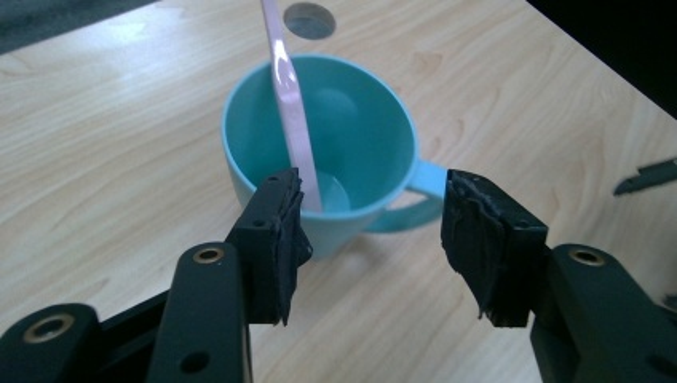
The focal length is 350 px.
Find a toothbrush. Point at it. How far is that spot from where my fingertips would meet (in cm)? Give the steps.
Where the fingertips would meet: at (369, 197), depth ~ 11.2 cm
Toothbrush: at (285, 80), depth ~ 16.9 cm
Ahead = object depth - fingertip depth = 16.9 - 11.2 = 5.7 cm
Right of the fingertips ~ -3.6 cm
Down from the fingertips ~ -5.6 cm
Total distance = sqrt(ahead**2 + right**2 + down**2) = sqrt(5.7**2 + (-3.6)**2 + (-5.6)**2) = 8.8 cm
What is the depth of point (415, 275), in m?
0.240
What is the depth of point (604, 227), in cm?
29.5
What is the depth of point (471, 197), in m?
0.091
